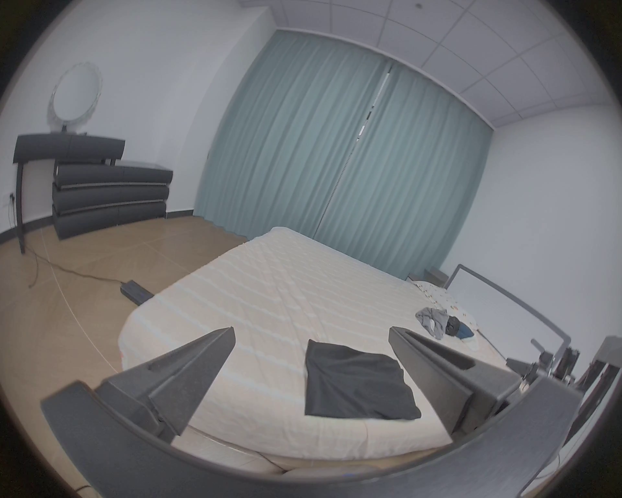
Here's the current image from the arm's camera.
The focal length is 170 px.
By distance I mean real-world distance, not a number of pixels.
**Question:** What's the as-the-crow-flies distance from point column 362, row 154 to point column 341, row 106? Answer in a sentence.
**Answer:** Measured in 3D, the distance from point column 362, row 154 to point column 341, row 106 is 0.61 metres.

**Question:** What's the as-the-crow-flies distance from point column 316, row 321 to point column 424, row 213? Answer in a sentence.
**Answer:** Measured in 3D, the distance from point column 316, row 321 to point column 424, row 213 is 1.91 metres.

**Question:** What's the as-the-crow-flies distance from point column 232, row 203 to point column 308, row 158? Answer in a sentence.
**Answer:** Measured in 3D, the distance from point column 232, row 203 to point column 308, row 158 is 1.04 metres.

